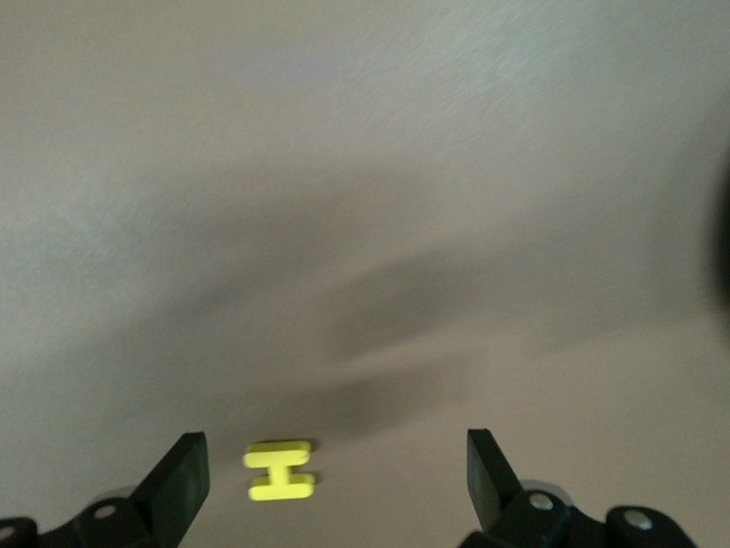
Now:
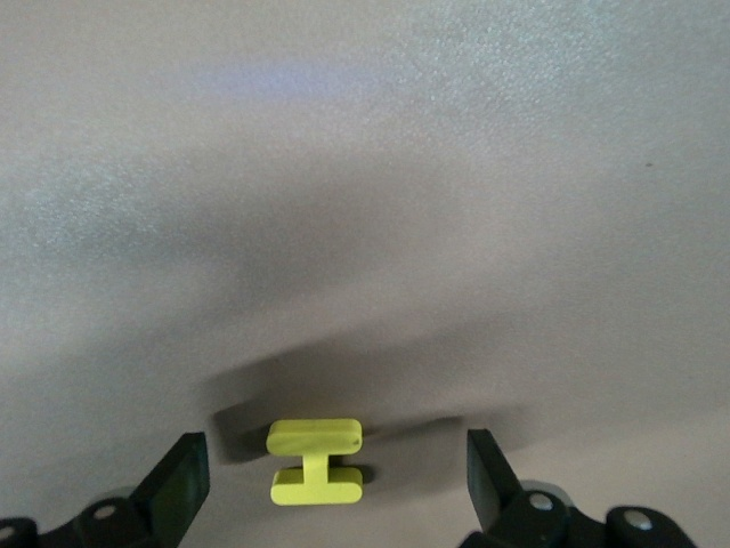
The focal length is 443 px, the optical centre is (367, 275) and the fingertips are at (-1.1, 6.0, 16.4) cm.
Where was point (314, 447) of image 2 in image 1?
[276, 461]
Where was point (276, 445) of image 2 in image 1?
[250, 461]
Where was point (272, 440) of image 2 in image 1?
[247, 457]
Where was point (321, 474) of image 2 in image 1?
[283, 478]
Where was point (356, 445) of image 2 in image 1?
[305, 458]
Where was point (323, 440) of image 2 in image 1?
[282, 456]
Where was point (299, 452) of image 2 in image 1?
[266, 465]
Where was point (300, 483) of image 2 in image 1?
[269, 485]
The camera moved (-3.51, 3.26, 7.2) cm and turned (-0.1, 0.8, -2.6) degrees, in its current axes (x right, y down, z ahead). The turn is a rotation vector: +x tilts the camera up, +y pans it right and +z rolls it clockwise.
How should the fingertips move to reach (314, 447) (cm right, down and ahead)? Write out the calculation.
Same point in image 1: (276, 461)
Lens distortion: small
With the camera's turn undone = (276, 461) rotated by (0.1, -0.8, 2.6) degrees = (261, 456)
Shift in x = 261 - 314 = -53 px
Pixels from centre = 261 - 367 = -106 px
Depth = (focal length · move right - pixels from centre · move ahead) / shift = (443 · (-3.51) - (-106) · 7.2) / (-53) = (-1554.93 - (-763.2)) / (-53) = -791.73 / (-53) = 14.9 cm
Right of the camera = (x - centre x) · depth / focal length = (314 - 367) · 14.9 / 443 = -1.8 cm
Down from the camera = (y - centre y) · depth / focal length = (447 - 275) · 14.9 / 443 = 5.8 cm
Offset = (right, down, depth) - fingertips = (-1.8, 5.8, 14.9) - (-1.1, 6.0, 16.4) = (-0.7, -0.2, -1.5) cm
If I closed now, would that point be between the fingertips? yes
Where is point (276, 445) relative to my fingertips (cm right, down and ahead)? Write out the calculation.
Same point in image 1: (250, 461)
Lens distortion: small
With the camera's turn undone = (250, 461) rotated by (0.1, -0.8, 2.6) degrees = (235, 455)
Shift in x = 235 - 276 = -41 px
Pixels from centre = 235 - 367 = -132 px
Depth = (focal length · move right - pixels from centre · move ahead) / shift = (443 · (-3.51) - (-132) · 7.2) / (-41) = (-1554.93 - (-950.4)) / (-41) = -604.53 / (-41) = 14.7 cm
Right of the camera = (x - centre x) · depth / focal length = (276 - 367) · 14.7 / 443 = -3.0 cm
Down from the camera = (y - centre y) · depth / focal length = (445 - 275) · 14.7 / 443 = 5.6 cm
Offset = (right, down, depth) - fingertips = (-3.0, 5.6, 14.7) - (-1.1, 6.0, 16.4) = (-1.9, -0.4, -1.7) cm
If I closed now, would that point be between the fingertips? yes
